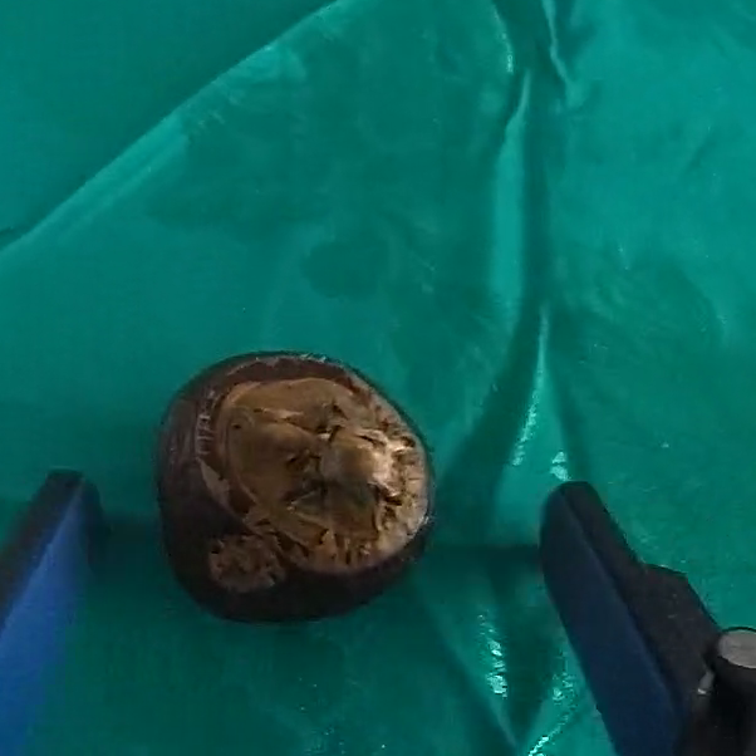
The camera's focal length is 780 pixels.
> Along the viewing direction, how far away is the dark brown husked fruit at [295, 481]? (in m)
The dark brown husked fruit at [295, 481] sits about 0.101 meters away.
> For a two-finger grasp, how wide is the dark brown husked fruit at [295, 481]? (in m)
Probably around 0.039 meters.
